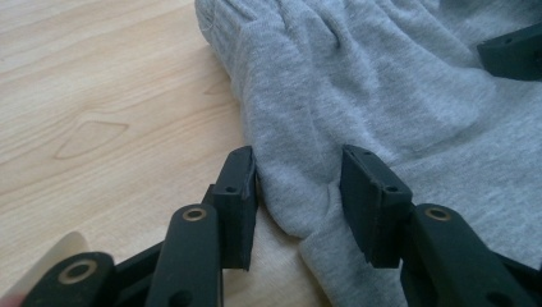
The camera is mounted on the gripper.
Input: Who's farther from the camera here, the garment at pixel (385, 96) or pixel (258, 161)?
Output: garment at pixel (385, 96)
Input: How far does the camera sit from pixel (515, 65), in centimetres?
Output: 10.9
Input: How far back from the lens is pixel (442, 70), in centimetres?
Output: 12.9
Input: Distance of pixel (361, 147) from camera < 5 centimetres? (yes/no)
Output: no
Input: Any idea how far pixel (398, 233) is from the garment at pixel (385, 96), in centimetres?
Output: 6.6
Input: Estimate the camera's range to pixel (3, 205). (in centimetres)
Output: 10.6
